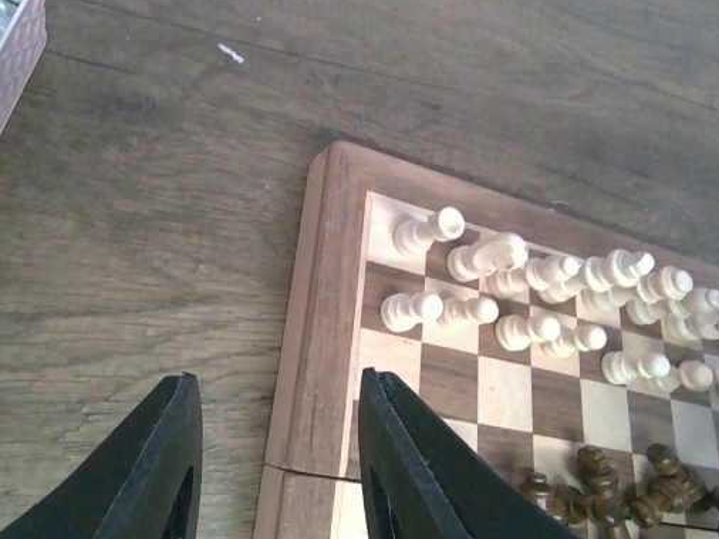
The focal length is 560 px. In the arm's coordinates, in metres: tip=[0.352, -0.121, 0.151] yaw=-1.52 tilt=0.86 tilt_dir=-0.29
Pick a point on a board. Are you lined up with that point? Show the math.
Board: pixel (523, 408)
Spot straight below the gripper: (151, 410)
Offset right in the image ≈ 0.163 m
Offset up in the image ≈ 0.000 m
Image right, in the arm's axes = (cos(yaw), sin(yaw)) = (cos(-1.52), sin(-1.52)) = (0.051, -0.999)
Image up, in the arm's axes = (-sin(yaw), cos(yaw)) = (0.999, 0.051)
Move = offset right × image right + offset up × image up = 0.163 × (0.051, -0.999) + 0.000 × (0.999, 0.051) = (0.008, -0.163) m
Goal = tip + move = (0.352, -0.121) + (0.008, -0.163) = (0.360, -0.284) m
Length of the move = √(0.008² + (-0.163)²) = 0.163 m
Lined up (within 0.02 m)? 0.163 ≥ 0.02, so no
